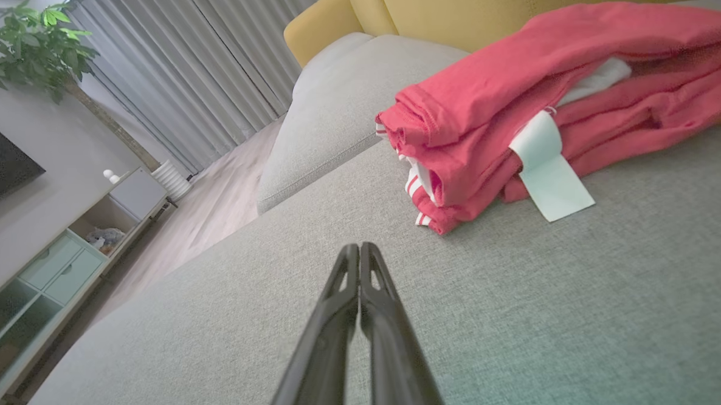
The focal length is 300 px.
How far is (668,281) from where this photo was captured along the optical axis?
0.117 m

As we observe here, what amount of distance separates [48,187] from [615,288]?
3241mm

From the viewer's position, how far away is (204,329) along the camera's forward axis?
0.843 ft

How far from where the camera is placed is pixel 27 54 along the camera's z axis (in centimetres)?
222.9

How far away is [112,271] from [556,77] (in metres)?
3.135

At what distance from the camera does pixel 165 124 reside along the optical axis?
351.6cm

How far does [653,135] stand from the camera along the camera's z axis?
0.151 metres

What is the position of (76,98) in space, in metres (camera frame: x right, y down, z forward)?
(-2.683, -0.989, 2.777)

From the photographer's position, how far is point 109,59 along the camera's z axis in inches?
123.80

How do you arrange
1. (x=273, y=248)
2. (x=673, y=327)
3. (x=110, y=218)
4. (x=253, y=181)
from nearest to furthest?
(x=673, y=327) < (x=273, y=248) < (x=253, y=181) < (x=110, y=218)

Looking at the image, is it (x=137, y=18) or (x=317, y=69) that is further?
(x=137, y=18)

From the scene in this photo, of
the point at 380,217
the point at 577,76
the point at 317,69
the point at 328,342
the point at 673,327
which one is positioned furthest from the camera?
the point at 317,69

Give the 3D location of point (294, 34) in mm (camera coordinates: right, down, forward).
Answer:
(-537, -1357, 2523)

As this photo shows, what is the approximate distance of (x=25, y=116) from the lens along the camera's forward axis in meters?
2.300

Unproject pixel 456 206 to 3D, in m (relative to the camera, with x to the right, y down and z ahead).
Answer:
(0.060, 0.003, 0.188)

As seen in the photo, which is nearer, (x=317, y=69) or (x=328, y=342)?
(x=328, y=342)

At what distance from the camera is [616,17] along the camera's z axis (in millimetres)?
203

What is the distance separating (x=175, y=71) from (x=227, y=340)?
3.896m

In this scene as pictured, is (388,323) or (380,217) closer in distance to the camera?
(388,323)

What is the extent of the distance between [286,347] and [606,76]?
251mm

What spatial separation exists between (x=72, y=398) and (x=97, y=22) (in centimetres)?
408.2

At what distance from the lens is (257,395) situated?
0.174m

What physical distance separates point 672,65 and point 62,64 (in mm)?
3698
